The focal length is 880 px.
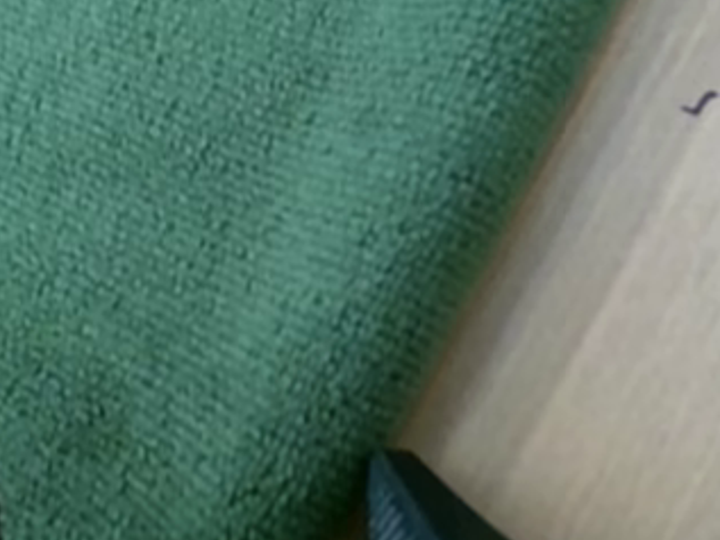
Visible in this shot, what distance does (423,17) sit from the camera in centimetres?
12.8

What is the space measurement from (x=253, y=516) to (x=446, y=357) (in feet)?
0.11

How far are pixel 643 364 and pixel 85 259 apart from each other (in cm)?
8.5

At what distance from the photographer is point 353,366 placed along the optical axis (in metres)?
0.12

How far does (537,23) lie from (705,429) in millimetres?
57

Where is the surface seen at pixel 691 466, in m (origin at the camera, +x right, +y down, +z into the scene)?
(0.041, 0.025, 0.114)

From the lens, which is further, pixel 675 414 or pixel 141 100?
pixel 141 100

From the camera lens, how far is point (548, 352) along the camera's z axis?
4.80 inches

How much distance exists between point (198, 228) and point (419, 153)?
3.7 cm

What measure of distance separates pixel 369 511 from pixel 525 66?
6.2 cm

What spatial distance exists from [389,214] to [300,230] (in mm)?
15

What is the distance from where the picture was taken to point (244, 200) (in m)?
0.13

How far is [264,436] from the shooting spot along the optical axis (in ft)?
0.40

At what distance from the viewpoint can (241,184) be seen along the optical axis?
5.30 inches

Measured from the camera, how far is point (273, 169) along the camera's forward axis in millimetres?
134

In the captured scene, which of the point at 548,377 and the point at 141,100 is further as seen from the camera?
the point at 141,100

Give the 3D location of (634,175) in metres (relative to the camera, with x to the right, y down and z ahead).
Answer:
(0.038, -0.013, 0.125)

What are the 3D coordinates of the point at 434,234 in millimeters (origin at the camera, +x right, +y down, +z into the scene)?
(10, -5, 119)

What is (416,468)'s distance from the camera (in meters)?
0.11

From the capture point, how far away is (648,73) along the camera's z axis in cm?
12.7

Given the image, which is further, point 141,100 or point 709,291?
point 141,100
